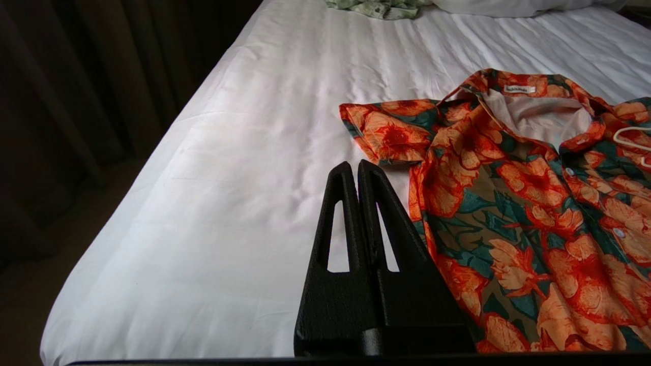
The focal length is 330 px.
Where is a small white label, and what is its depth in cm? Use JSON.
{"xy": [527, 89], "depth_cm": 64.6}
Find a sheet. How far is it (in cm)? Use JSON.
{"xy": [181, 290], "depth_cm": 26.9}
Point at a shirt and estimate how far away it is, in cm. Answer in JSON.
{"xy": [530, 188], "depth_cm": 42.5}
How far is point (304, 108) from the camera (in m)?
0.547
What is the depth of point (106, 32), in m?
1.059
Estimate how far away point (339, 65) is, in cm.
70.7
